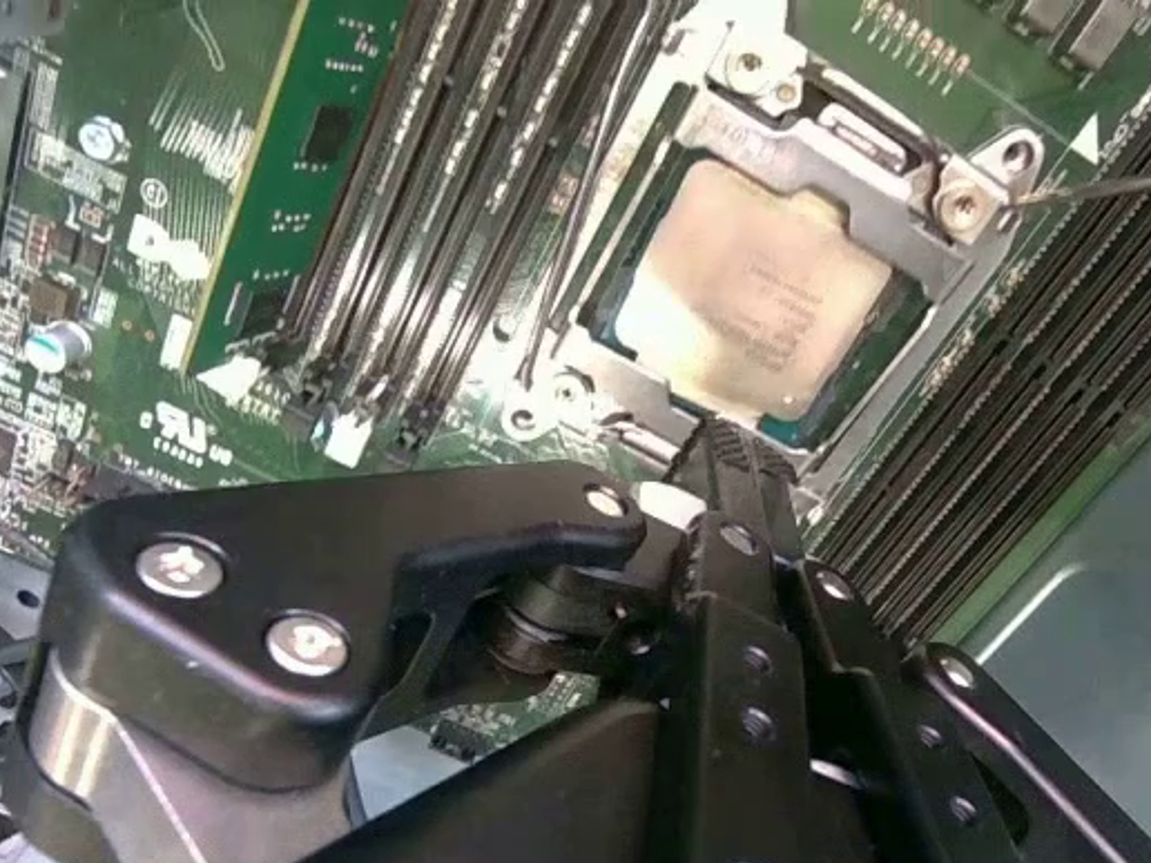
Input: How wide is the chip seen at (x=752, y=295) where the fingers would close on it? Give it in cm. No need to be exact. Digits only.
Output: 4
